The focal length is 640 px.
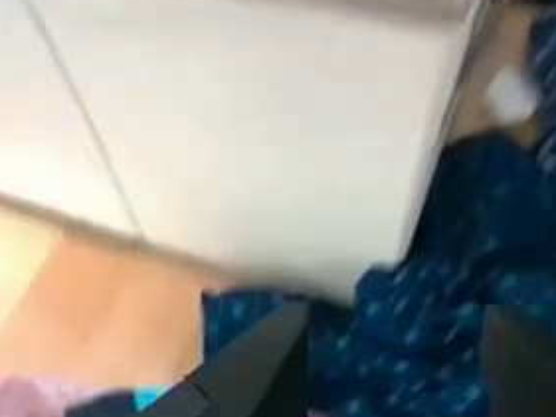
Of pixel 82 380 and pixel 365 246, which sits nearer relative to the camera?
pixel 365 246

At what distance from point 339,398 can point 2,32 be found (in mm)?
194

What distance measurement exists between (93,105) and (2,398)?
0.13m

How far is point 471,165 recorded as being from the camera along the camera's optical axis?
32.9 cm

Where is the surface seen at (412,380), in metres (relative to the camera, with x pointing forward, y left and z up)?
(0.258, -0.055, -0.071)

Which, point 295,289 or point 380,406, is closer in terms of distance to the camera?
point 380,406

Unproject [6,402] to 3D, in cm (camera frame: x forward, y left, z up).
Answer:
(28.4, 11.7, -8.5)

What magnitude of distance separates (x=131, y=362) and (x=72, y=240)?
8.7 centimetres

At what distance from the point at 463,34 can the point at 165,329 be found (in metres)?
0.23

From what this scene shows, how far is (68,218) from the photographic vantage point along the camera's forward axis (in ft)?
1.25

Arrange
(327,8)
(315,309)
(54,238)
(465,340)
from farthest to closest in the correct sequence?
(54,238), (315,309), (465,340), (327,8)

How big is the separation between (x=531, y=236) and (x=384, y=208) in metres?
0.09

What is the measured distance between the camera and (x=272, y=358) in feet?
0.26

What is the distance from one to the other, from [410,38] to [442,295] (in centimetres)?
12.9

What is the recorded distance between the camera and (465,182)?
31.7 centimetres

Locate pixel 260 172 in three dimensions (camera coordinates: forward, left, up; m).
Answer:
(0.260, 0.007, 0.014)

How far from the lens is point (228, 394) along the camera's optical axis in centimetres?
7.1

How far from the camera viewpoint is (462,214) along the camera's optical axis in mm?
299

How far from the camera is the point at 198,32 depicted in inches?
8.00

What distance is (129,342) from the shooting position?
34.2cm

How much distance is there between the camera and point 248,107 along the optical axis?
22.6 cm

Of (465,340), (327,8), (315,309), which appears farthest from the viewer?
(315,309)
